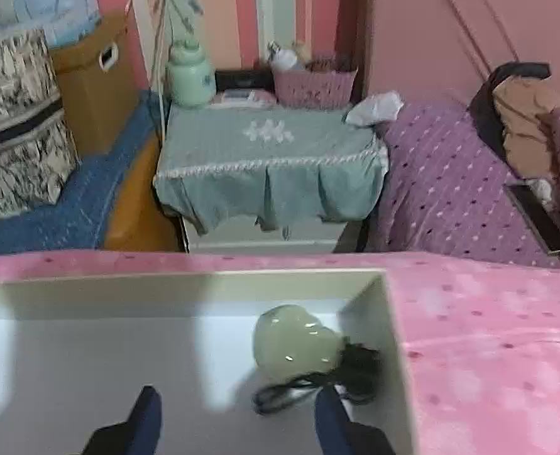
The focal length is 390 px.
[request] what depth is pixel [447, 266] at
A. 132 millimetres
B. 206 millimetres
[reply] B.
[request] What's the 3D distance the pale green pendant at pixel [289, 342] to pixel [40, 12]?
A. 629 millimetres
B. 919 millimetres
[reply] B.
[request] Of the pale green pendant at pixel [289, 342] and pixel [266, 39], which has the smaller depth?
A. pixel [266, 39]
B. the pale green pendant at pixel [289, 342]
[reply] B.
[request] Please verify whether the lens is less than 600 millimetres from pixel [155, 39].
A. No
B. Yes
[reply] A.
[request] what depth is pixel [40, 12] at
A. 387 millimetres
B. 1130 millimetres
C. 226 millimetres
D. 661 millimetres
[reply] D.
[request] How far away does pixel [509, 337] sit from the point where this was shot?
A. 58 millimetres
B. 167 millimetres
C. 35 millimetres
D. 99 millimetres
[reply] B.
[request] I'm trying to figure out if pixel [104, 449] or pixel [382, 70] is closer to the camera. Which?
A. pixel [104, 449]
B. pixel [382, 70]
[reply] A.
[request] Pixel [266, 39] and pixel [509, 337]: distance?
A. 622 millimetres
B. 430 millimetres
C. 898 millimetres
[reply] C.
